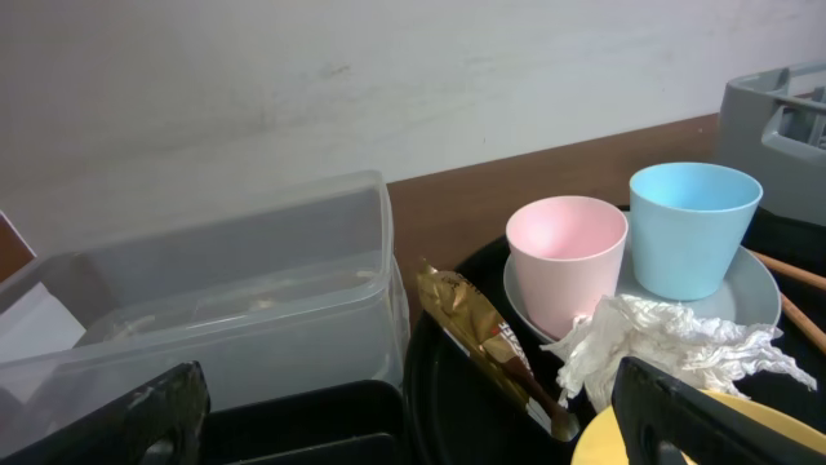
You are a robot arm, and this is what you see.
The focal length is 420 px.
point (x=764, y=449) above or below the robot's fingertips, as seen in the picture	below
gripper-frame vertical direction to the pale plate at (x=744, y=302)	down
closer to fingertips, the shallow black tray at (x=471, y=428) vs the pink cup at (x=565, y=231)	shallow black tray
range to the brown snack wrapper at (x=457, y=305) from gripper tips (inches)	9
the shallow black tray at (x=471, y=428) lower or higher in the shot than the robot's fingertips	lower
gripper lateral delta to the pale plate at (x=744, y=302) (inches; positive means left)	-9
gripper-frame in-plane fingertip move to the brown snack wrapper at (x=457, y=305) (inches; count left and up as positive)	[-1, -4]
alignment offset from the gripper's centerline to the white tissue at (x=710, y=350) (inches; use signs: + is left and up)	[-6, -3]
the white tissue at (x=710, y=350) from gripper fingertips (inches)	8
